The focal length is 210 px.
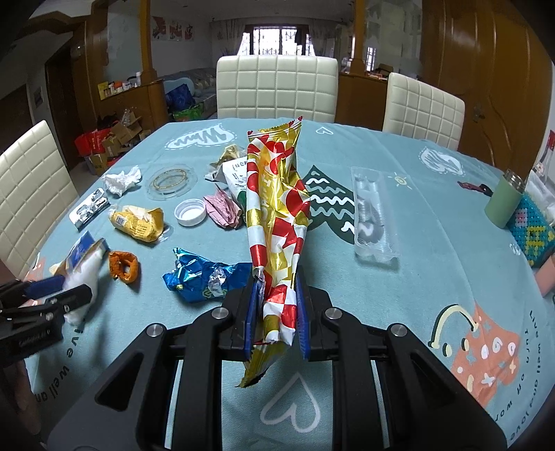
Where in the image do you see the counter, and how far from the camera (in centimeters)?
[399, 167], 37.3 centimeters

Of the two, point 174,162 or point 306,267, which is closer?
point 306,267

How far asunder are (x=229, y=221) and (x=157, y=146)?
0.351m

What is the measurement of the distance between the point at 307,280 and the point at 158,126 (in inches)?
95.58

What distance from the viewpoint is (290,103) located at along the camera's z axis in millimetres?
619

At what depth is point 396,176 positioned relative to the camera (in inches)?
13.55

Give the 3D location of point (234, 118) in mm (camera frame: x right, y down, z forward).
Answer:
(-123, -298, 556)

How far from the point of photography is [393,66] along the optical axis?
1593mm

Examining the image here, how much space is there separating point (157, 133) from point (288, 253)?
1.946 feet

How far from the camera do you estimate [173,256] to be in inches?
8.24

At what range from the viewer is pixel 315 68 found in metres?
0.538

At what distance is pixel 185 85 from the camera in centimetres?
220.8

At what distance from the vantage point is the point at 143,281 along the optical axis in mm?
183

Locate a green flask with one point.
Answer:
[505, 200]

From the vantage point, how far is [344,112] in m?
1.691

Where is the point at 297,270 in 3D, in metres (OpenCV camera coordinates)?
(0.011, 0.026, 0.113)

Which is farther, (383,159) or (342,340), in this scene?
(383,159)

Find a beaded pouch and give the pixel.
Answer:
(532, 231)

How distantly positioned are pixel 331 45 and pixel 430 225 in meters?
5.815

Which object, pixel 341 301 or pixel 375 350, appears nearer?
pixel 375 350
